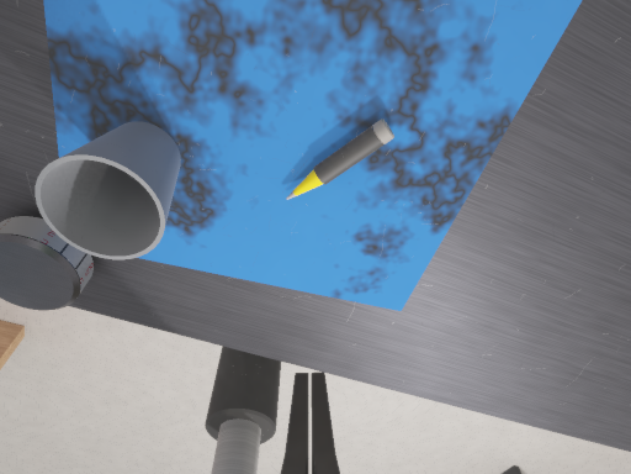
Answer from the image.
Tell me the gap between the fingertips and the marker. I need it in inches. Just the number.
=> 7.9
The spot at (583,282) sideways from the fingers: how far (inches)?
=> right 10.4
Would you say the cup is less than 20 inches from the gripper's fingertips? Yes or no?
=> yes
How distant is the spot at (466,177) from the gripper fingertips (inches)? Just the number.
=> 9.9
